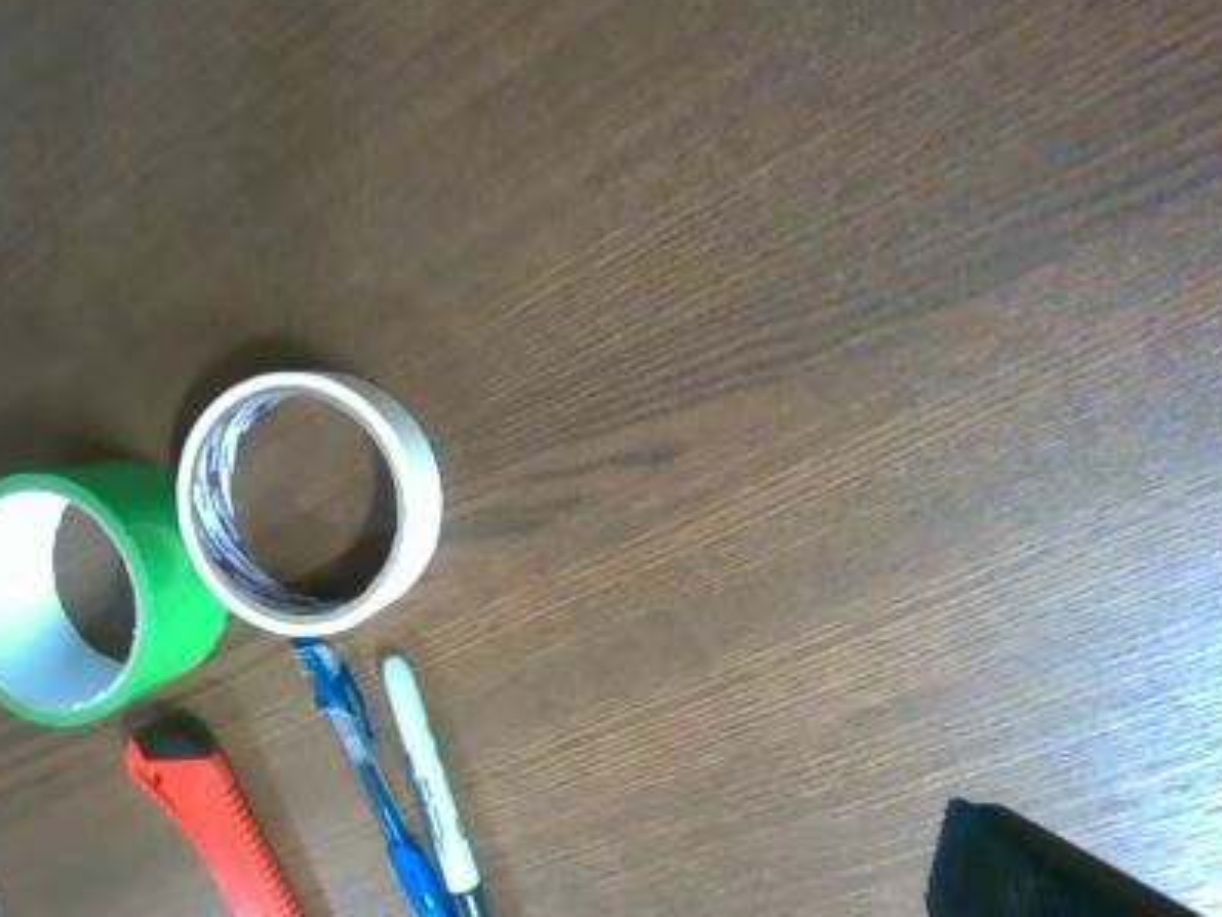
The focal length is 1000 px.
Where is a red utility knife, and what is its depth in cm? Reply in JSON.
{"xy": [180, 767], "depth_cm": 37.7}
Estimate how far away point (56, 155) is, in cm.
38.0
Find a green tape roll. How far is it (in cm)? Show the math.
Pixel: (29, 653)
Opposite edges: (26, 475), (123, 705)
Size in the image = sqrt((123 - 26)^2 + (705 - 475)^2) = 250 px
Actual size: about 8.5 cm
Depth = focal length * actual size / size in the image = 1000 * 8.5 / 250 = 34.0 cm
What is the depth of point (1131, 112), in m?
0.272
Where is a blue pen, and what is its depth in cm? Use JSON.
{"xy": [337, 690], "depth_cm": 36.1}
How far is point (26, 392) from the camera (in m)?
0.398
